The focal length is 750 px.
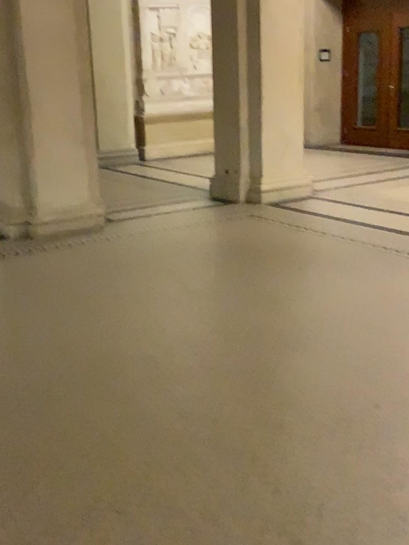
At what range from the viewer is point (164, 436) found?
3.07 m

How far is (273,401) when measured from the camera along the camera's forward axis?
11.1 ft

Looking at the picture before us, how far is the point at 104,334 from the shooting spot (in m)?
4.26

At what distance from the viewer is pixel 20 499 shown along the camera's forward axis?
265cm

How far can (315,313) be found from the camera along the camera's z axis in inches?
178

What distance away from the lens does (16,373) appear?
3.76 metres

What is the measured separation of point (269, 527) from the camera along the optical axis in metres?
2.47

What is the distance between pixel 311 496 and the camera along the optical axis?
8.65ft

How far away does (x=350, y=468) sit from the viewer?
2810 millimetres

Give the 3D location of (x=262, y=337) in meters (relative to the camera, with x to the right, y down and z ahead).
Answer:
(0.32, 0.36, 4.17)

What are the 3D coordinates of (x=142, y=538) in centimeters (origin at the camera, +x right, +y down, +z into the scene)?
(-20, 86, 243)
